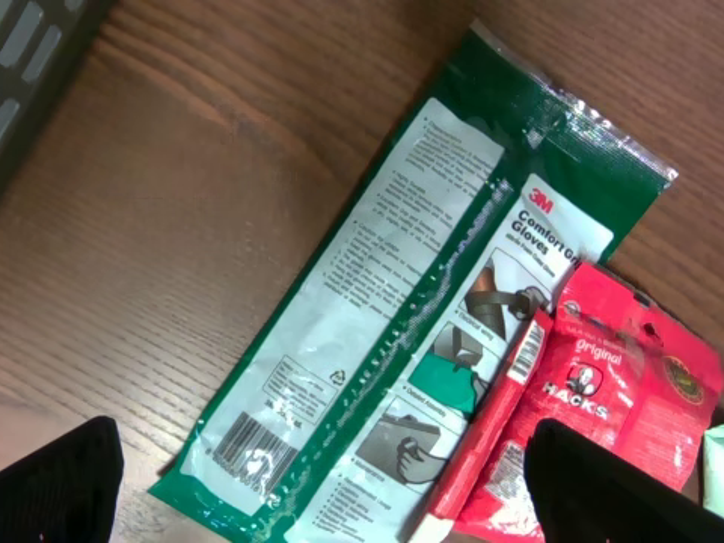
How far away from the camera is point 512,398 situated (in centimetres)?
26.6

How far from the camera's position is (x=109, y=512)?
0.09 meters

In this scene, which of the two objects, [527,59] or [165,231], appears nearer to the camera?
[165,231]

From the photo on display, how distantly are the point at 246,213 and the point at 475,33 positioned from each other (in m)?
0.16

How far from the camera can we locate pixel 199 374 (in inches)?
10.30

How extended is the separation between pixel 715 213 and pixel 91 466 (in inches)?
13.69

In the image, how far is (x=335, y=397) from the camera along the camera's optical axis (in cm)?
25.6

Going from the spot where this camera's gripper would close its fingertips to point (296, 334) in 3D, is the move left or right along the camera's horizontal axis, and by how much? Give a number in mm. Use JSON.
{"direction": "left", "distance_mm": 26}

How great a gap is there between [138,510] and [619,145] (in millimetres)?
331

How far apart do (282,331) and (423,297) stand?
7.6cm

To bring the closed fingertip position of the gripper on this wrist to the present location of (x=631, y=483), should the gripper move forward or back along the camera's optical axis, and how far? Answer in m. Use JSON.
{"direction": "back", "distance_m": 0.024}

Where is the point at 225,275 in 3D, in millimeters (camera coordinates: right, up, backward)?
(-75, -2, -262)

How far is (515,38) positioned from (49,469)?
0.30 meters

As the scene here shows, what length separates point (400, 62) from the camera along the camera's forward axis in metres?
0.28

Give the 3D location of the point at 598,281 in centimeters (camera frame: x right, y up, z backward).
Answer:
(12.8, -0.5, -27.8)

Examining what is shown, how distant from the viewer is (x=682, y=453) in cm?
26.6

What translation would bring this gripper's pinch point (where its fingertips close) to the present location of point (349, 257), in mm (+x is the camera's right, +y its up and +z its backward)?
(2, 41, -163)

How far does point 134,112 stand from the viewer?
25.3cm

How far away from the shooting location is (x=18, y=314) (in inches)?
9.69

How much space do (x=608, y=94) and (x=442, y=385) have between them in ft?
0.64

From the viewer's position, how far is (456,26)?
279mm

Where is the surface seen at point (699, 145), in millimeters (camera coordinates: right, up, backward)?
(198, 74, -304)

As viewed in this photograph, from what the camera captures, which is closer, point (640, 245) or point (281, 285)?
point (281, 285)

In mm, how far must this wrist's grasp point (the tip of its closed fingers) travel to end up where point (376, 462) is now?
180
